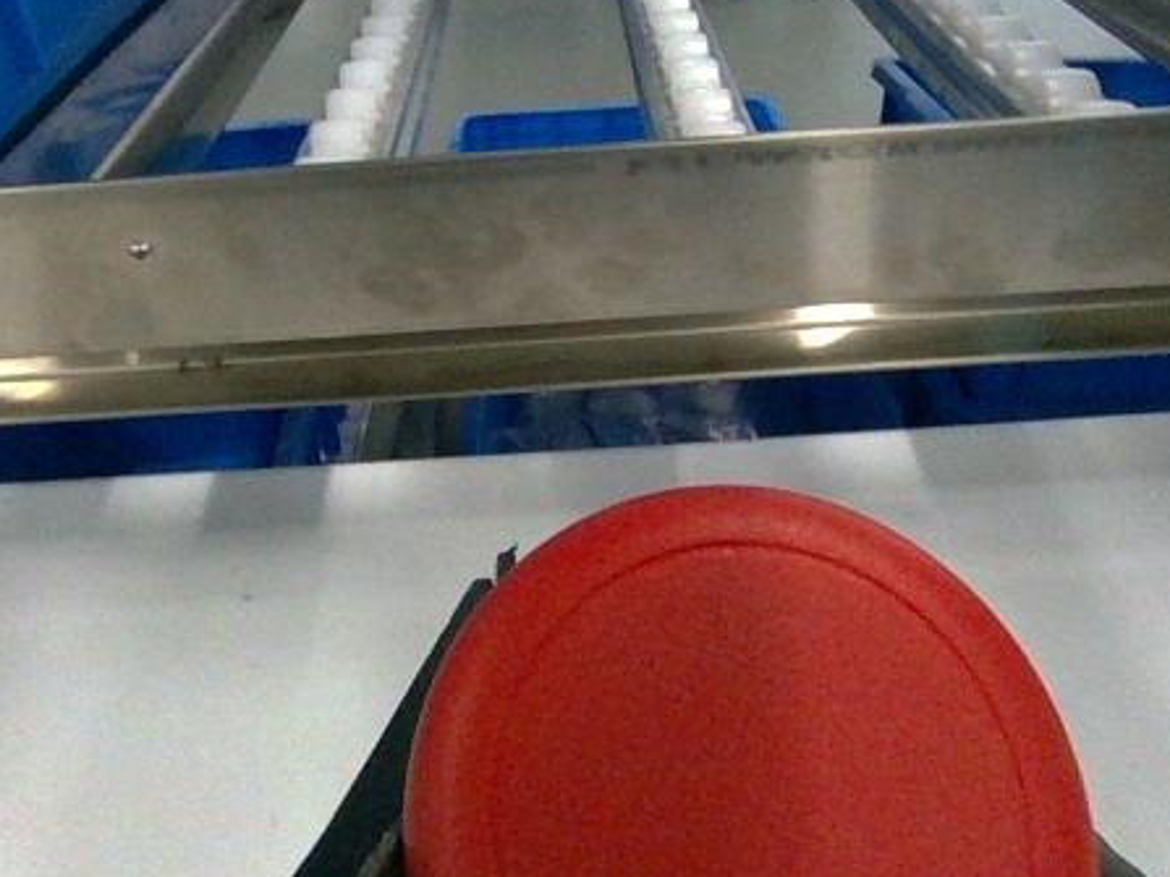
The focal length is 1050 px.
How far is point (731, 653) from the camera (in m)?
0.065
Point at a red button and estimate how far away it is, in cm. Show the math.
Pixel: (749, 768)
Opposite edges: (414, 738), (1069, 738)
Size in pixels = 1069 - 414 = 655 px
Actual size ~ 4.1 cm
Depth = focal length * actual size / size in pixels = 1050 * 4.1 / 655 = 6.6 cm
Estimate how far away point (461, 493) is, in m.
0.475
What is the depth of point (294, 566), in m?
0.451
